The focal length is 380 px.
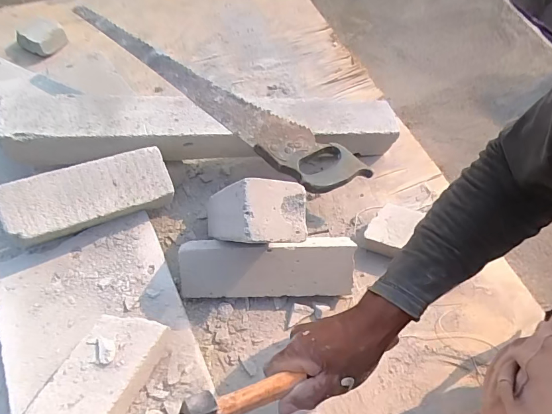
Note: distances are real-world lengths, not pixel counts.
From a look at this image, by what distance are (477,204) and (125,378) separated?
0.383 m

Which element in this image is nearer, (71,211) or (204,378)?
(204,378)

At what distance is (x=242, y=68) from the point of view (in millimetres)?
853

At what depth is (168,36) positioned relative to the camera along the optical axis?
884mm

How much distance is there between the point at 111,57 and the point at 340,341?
80.1cm

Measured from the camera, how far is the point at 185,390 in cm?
41.2

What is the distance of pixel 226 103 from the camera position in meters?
0.600

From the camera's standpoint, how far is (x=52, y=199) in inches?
18.60

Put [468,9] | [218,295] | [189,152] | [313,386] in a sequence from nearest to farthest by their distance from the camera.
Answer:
[313,386]
[218,295]
[189,152]
[468,9]

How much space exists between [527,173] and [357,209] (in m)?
0.345

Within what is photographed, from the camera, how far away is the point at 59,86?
684 millimetres

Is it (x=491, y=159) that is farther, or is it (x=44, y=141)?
(x=44, y=141)

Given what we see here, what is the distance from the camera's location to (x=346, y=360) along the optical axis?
337 mm

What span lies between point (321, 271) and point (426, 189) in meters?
0.282

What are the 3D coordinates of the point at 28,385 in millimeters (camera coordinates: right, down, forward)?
(-269, 194, 411)

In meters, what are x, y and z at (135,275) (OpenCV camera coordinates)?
(-0.180, 0.088, 0.486)

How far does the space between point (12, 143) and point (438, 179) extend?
26.41 inches

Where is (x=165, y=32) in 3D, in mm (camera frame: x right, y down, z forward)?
(-253, -402, 888)

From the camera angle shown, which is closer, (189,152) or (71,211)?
(71,211)

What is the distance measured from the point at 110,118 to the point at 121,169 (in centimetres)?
9.0

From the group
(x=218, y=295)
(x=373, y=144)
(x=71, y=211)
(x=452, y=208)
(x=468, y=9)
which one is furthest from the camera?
(x=468, y=9)

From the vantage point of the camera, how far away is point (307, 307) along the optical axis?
0.538m

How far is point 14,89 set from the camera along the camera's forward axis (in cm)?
66.1
